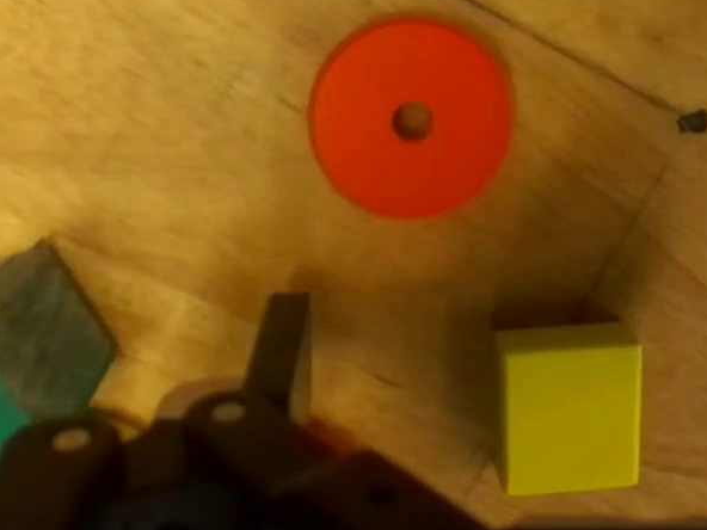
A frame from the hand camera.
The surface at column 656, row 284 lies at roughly seven inches from the camera.
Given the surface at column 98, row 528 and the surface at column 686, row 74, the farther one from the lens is the surface at column 686, row 74.
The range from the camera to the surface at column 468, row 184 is six inches.
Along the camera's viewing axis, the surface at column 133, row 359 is seven inches out.
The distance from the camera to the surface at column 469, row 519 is four inches.
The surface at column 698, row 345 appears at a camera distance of seven inches.
